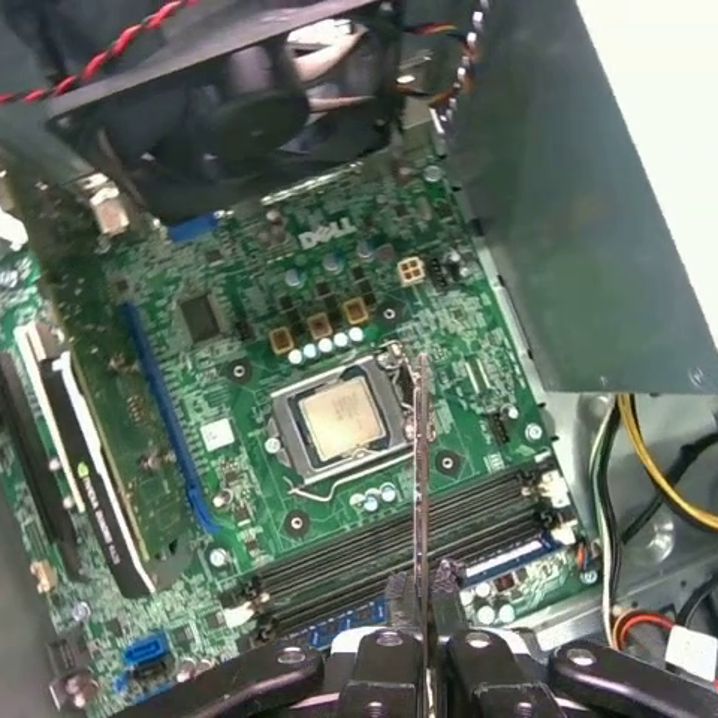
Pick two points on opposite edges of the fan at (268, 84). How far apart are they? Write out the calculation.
Physical size ≈ 9.2 cm
Edge pixels: (83, 156), (400, 34)
Size in the image = √((400 − 83)² + (156 − 34)²) = 340 px
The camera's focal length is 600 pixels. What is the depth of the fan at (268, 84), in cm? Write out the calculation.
Distance = focal length × physical size / size in the image = 600 × 9.2 / 340 = 16.2 cm
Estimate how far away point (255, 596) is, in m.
0.261
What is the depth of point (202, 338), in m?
0.275
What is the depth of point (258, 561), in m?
0.273
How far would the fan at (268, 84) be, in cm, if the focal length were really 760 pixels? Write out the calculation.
Distance = focal length × physical size / size in the image = 760 × 9.2 / 340 = 20.6 cm
